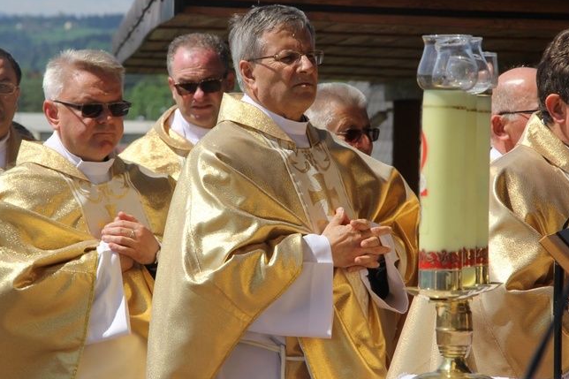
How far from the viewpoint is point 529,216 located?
6.38 metres

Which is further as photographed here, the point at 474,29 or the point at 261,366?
the point at 474,29

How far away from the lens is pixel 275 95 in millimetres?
6933

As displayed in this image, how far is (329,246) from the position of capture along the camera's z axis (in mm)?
6352

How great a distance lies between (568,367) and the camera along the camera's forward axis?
604 cm

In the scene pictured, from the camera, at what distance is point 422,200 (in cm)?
338

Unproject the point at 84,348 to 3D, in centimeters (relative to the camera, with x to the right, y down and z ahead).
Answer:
(-84, 67, 733)

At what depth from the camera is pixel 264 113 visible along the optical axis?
6.99 metres

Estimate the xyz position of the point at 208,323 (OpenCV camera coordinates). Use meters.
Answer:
(-0.27, 0.48, 6.28)

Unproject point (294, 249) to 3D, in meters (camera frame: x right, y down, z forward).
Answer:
(0.04, 0.22, 6.27)

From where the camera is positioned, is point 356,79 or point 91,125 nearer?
point 91,125

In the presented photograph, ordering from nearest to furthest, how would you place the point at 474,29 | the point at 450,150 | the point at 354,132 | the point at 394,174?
1. the point at 450,150
2. the point at 394,174
3. the point at 354,132
4. the point at 474,29

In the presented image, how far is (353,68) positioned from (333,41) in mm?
3742

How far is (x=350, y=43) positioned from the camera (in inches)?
536

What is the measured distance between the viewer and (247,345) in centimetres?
663

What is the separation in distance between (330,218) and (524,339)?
105cm

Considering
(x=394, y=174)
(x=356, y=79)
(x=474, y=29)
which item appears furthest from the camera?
(x=356, y=79)

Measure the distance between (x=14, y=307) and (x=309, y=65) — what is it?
5.20ft

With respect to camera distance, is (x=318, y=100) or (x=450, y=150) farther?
(x=318, y=100)

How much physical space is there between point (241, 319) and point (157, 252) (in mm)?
1286

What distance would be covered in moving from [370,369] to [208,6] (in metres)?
4.89

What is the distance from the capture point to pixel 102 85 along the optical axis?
779cm

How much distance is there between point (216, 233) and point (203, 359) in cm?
46
